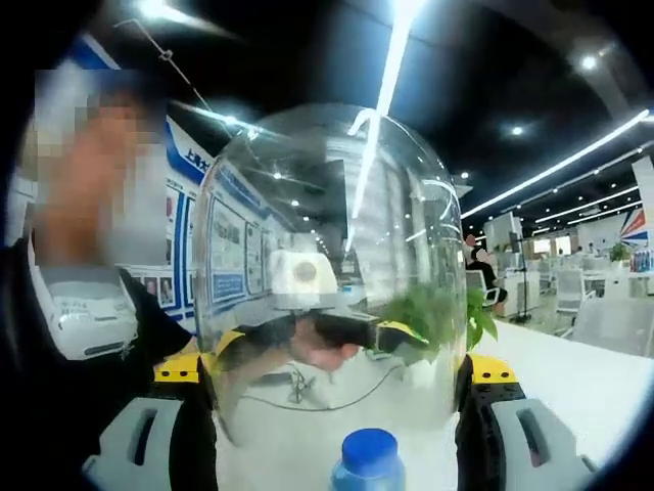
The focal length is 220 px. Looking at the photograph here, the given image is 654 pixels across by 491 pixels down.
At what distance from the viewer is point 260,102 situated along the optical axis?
1943mm

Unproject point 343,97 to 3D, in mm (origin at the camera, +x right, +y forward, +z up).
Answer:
(88, 1915, 1668)

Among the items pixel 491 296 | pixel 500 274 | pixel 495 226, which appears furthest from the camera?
pixel 495 226

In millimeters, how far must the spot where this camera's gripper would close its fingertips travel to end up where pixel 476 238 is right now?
5191

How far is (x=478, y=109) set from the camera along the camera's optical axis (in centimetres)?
172.0

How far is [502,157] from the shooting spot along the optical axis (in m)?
2.349

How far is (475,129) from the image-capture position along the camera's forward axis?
2.050 m

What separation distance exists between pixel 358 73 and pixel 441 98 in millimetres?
978

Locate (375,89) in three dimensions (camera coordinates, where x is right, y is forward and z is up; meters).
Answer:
(0.411, 1.752, 1.677)

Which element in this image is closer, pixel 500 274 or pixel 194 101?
pixel 194 101

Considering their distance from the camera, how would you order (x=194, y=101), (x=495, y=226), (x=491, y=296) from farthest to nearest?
(x=495, y=226) → (x=491, y=296) → (x=194, y=101)

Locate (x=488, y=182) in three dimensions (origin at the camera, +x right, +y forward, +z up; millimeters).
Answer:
(2777, 3060, 1252)

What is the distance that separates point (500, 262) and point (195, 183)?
499.1cm

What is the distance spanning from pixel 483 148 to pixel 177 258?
400.0cm

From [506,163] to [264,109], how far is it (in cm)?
360.1

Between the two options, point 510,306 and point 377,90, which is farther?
point 510,306

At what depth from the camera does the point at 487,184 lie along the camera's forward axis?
3135 mm

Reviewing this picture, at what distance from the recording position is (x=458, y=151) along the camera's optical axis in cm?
257.6

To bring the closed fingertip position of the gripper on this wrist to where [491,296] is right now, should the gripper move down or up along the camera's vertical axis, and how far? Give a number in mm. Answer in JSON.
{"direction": "down", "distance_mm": 610}

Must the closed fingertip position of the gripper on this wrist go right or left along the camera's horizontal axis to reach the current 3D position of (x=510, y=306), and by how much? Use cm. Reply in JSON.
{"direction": "right", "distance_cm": 299.6}

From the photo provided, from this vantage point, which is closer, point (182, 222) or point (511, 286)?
point (182, 222)

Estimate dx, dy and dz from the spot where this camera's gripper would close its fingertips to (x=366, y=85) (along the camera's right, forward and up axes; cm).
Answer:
(30.0, 158.2, 174.6)

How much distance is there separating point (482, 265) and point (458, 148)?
174.9 centimetres

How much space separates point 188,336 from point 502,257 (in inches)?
180.47

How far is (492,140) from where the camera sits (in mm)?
2127

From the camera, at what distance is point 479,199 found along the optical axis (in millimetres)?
3683

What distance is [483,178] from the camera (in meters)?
3.011
